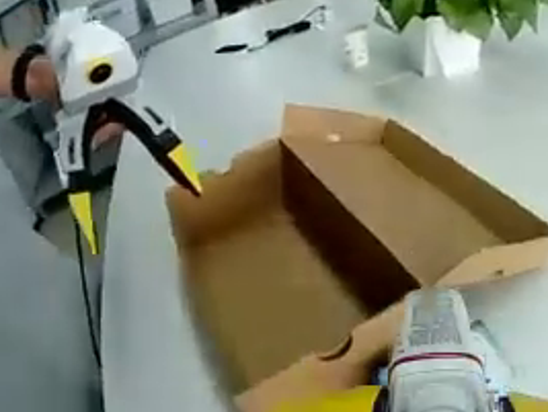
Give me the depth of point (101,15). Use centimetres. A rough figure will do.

220 centimetres

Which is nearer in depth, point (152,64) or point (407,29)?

Point (407,29)

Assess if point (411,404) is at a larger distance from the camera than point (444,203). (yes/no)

No

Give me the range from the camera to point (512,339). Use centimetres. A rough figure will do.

31 centimetres

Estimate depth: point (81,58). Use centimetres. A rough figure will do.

33 centimetres

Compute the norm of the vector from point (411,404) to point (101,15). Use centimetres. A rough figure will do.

261 centimetres

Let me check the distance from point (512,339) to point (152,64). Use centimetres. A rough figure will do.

135 centimetres

